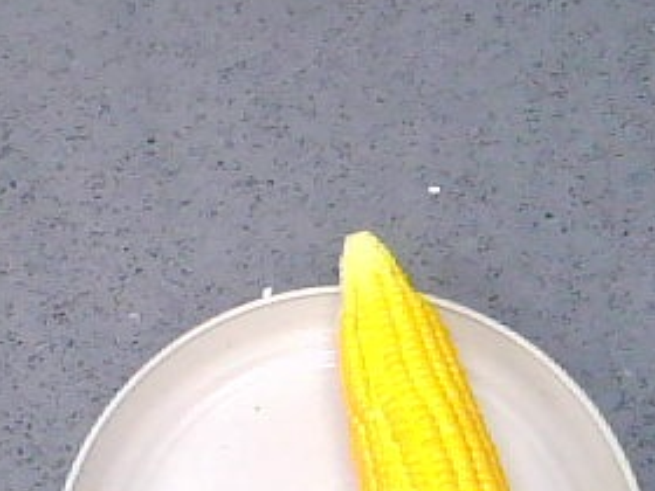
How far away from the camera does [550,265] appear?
466 millimetres

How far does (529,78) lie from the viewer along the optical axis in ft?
1.707

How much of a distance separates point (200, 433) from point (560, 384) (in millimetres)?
129

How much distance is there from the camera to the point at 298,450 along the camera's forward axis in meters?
0.413

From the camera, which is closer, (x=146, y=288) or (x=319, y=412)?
(x=319, y=412)

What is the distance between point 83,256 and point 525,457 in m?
0.196

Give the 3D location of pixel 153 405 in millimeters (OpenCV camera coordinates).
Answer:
(-62, 57, 413)

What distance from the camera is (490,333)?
1.377 ft

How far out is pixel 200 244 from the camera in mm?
476

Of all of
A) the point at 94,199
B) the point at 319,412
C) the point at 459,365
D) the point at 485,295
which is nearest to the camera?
the point at 459,365

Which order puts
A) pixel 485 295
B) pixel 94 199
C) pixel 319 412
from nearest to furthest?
pixel 319 412 → pixel 485 295 → pixel 94 199

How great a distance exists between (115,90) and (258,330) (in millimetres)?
156

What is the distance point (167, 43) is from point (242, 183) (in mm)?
89

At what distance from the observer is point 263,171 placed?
49.6 cm

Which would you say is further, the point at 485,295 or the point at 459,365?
the point at 485,295

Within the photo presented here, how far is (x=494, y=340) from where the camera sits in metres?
0.419

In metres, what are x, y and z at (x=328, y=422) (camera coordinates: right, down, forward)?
(0.000, 0.064, 0.419)

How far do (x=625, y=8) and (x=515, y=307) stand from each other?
0.561 ft

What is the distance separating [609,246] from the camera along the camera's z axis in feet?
1.542

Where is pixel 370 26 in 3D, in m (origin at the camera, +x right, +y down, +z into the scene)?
(0.020, -0.101, 0.541)

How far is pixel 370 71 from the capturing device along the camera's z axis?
1.725 ft

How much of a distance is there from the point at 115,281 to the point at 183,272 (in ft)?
0.090

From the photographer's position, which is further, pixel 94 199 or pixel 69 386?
pixel 94 199
